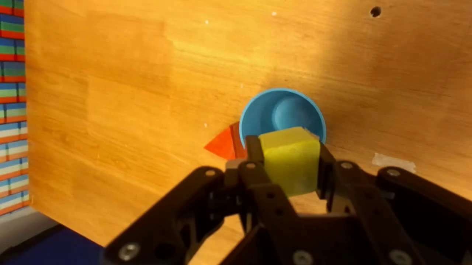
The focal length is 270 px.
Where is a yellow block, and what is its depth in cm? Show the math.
Position in the image: (291, 166)
Opposite edges: (287, 129), (299, 195)
Apparent size = √((299 - 287)² + (195 - 129)²) = 67 px
Real size ≈ 3.9 cm
Depth = focal length · real size / apparent size = 270 · 3.9 / 67 = 15.7 cm
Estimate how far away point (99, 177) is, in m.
0.489
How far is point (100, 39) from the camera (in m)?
0.422
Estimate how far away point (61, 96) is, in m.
0.487
